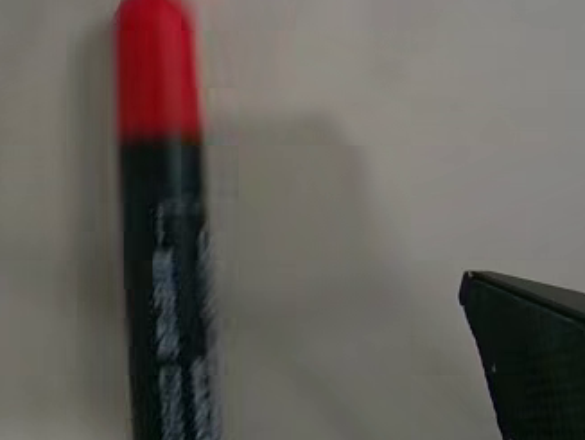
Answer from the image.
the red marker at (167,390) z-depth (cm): 14.0
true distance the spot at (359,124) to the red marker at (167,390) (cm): 7.2
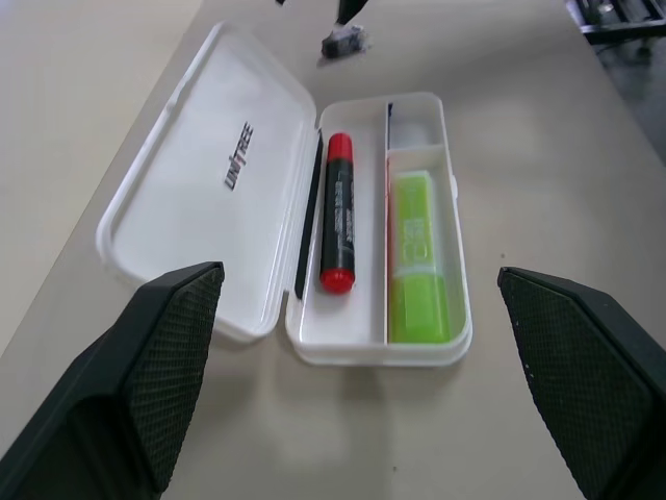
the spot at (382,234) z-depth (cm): 24.8
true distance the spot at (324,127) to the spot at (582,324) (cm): 27.8
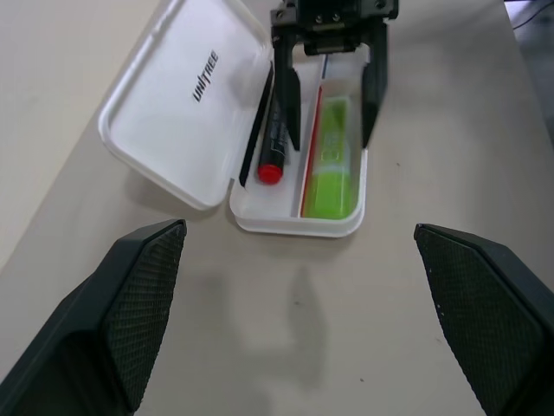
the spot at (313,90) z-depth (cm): 29.4
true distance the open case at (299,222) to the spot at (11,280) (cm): 24.7
